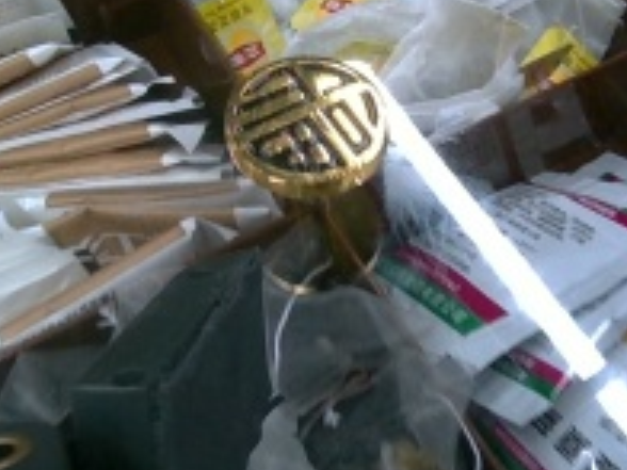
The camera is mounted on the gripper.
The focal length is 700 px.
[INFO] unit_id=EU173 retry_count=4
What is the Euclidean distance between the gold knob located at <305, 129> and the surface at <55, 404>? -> My estimate is 7.7 centimeters.
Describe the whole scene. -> A shiny gold knob with a raised pattern stands in the middle of a cluttered group of small packets. Brown and white packets fan out on the left, white packets with pink and green bands lie on the right, and some yellow packaging is at the top. A dark green block-like object and some thin, see-through material are at the front.
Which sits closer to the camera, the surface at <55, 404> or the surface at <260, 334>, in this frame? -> The surface at <260, 334> is nearer the lens.
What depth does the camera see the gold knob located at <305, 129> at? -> Its depth is about 14.1 centimeters.
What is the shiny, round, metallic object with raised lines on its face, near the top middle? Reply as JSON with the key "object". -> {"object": "gold knob"}
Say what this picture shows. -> The picture shows a patterned gold knob surrounded by many small packets and a dark green block-like object.
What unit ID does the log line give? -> The unit ID is EU173.
